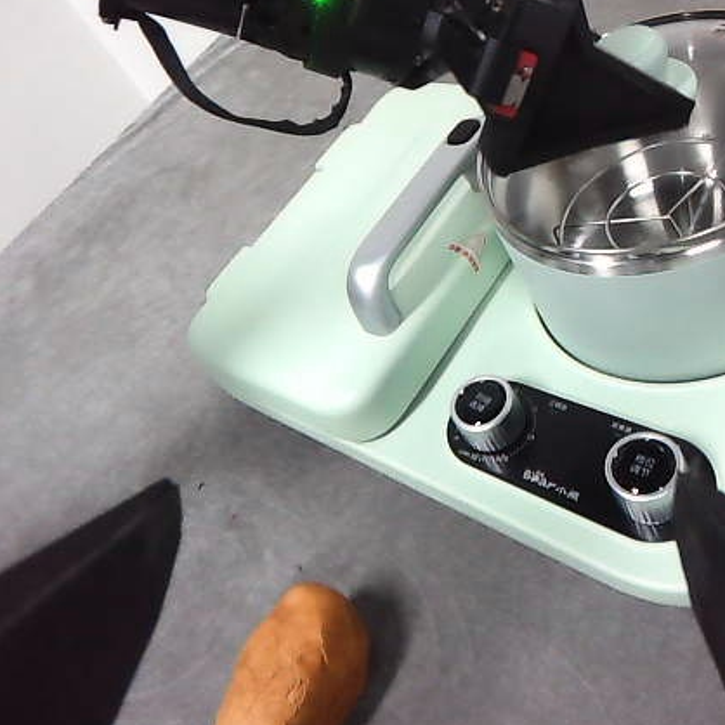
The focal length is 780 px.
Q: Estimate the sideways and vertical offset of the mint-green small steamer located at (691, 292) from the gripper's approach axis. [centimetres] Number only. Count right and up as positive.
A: (+10.6, -3.4)
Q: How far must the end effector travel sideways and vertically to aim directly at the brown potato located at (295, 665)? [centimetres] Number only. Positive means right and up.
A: (-6.1, -20.9)
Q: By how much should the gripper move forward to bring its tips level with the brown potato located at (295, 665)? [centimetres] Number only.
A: 17.4
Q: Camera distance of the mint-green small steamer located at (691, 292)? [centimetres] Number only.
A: 31.5
